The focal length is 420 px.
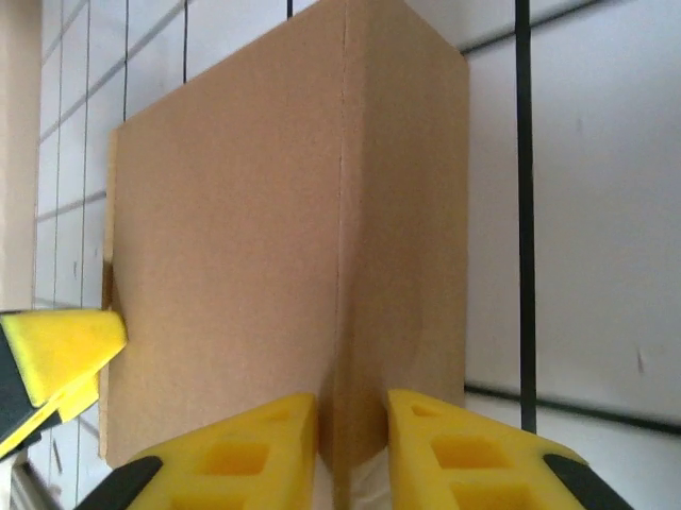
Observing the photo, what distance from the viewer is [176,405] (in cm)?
14.3

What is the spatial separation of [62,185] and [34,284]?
16.5 cm

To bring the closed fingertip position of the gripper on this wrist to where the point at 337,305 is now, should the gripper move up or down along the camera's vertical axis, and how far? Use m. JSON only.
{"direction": "up", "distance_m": 0.024}

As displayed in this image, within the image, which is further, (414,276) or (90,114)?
(90,114)

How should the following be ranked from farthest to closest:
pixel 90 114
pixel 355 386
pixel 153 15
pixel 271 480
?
pixel 90 114 > pixel 153 15 > pixel 355 386 > pixel 271 480

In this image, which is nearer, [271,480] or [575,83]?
[271,480]

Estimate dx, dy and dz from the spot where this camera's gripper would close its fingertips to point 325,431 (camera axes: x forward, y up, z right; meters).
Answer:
(-0.003, -0.003, -0.005)

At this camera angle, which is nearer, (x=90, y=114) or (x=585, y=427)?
(x=585, y=427)

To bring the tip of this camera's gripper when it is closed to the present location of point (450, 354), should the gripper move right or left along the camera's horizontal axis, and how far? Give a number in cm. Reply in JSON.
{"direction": "right", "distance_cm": 2.8}

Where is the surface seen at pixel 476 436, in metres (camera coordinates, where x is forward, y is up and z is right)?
(0.070, -0.030, 0.023)

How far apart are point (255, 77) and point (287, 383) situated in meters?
0.083

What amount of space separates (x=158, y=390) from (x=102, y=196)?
0.856ft

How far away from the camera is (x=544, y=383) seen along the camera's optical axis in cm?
10.7

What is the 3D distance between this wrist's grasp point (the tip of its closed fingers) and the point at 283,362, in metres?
0.021

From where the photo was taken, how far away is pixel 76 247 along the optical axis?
40.2cm

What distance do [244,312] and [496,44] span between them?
10.4cm

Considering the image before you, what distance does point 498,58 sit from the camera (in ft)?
0.389

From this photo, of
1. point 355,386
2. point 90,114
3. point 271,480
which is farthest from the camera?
point 90,114

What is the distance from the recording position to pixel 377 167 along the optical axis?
95 millimetres

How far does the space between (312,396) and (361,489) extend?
2.2 centimetres

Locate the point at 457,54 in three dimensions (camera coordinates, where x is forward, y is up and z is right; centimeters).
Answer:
(11.9, 5.8, 3.3)

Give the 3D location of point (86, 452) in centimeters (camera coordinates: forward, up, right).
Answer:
(36.3, -16.8, -22.1)

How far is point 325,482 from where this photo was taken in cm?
8.9

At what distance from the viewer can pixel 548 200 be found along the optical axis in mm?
108

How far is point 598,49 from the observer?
101 millimetres

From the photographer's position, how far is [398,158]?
0.328ft

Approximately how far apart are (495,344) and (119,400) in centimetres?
15.4
